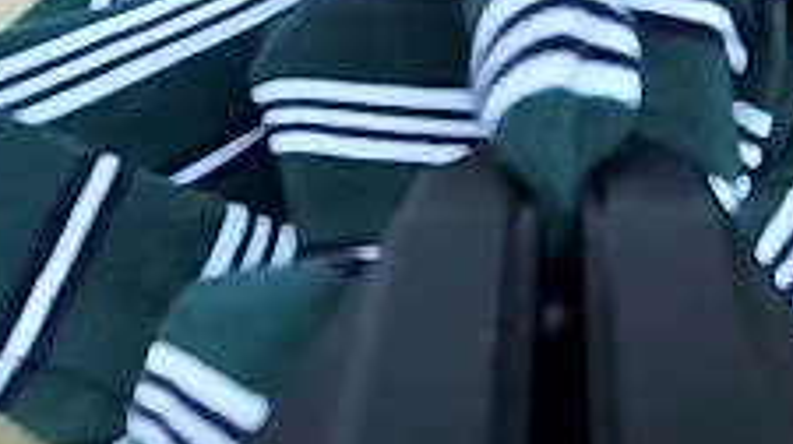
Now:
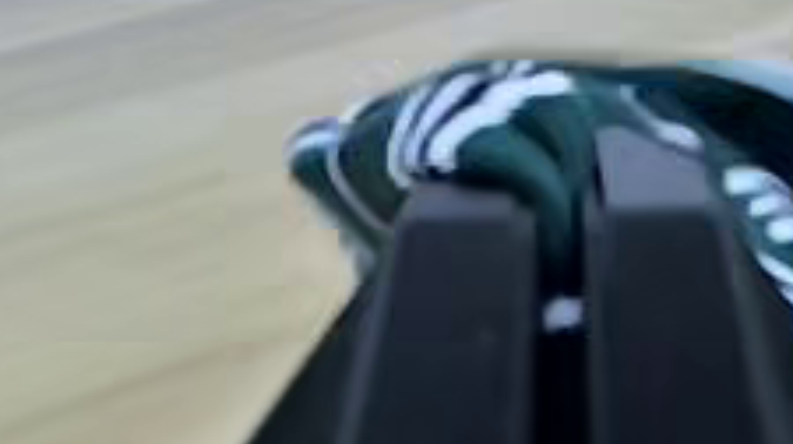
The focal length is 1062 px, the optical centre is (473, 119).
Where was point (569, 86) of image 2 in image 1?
moved
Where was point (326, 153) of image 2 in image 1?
moved
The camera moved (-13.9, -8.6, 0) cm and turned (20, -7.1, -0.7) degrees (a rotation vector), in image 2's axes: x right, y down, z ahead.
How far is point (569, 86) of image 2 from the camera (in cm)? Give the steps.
In image 1: it moved, so can't triangulate
Estimated depth ≈ 9.3 cm
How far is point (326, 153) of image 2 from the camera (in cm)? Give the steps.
In image 1: it moved, so can't triangulate
Estimated depth ≈ 11.9 cm
